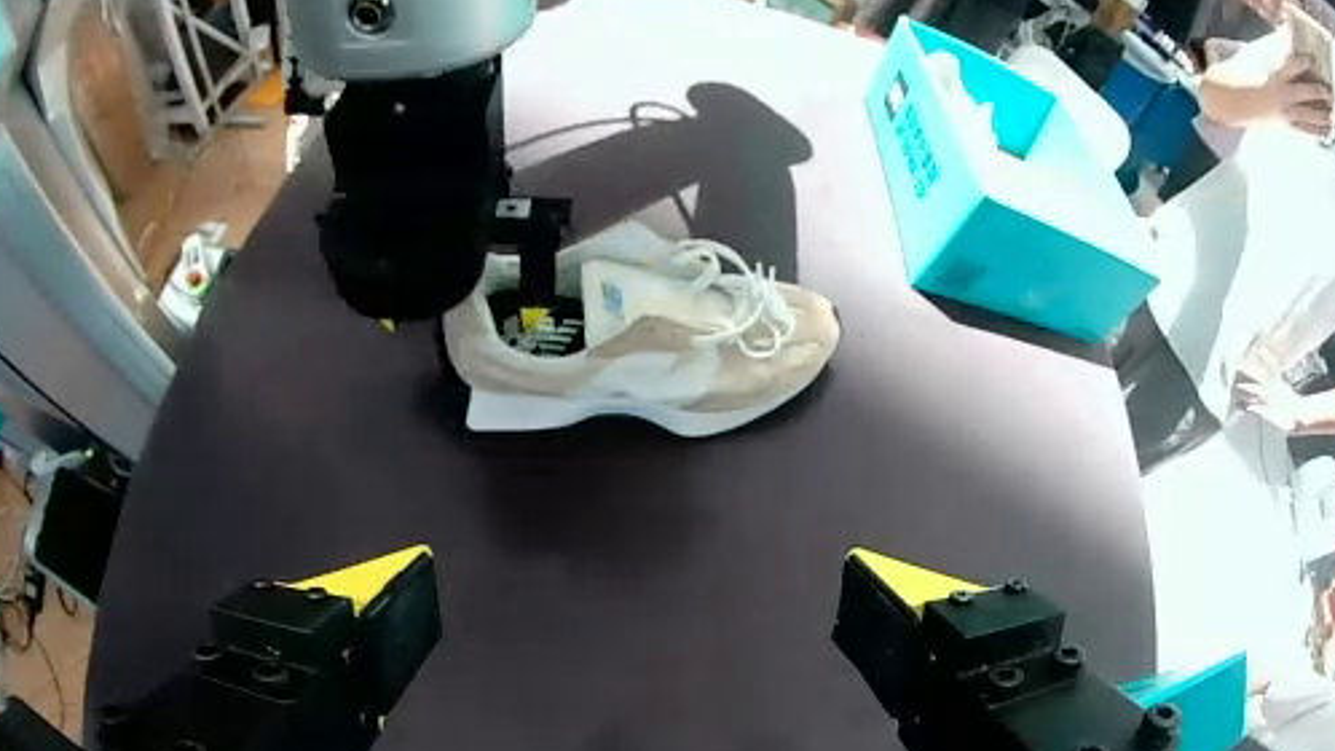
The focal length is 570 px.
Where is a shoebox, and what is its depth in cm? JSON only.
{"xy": [1017, 223], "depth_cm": 42.0}
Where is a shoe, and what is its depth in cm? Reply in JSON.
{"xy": [671, 336], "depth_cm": 32.6}
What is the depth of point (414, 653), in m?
0.10
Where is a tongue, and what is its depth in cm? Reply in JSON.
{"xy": [617, 291], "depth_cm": 34.1}
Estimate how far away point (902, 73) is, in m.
0.58
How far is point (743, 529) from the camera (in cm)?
37.5
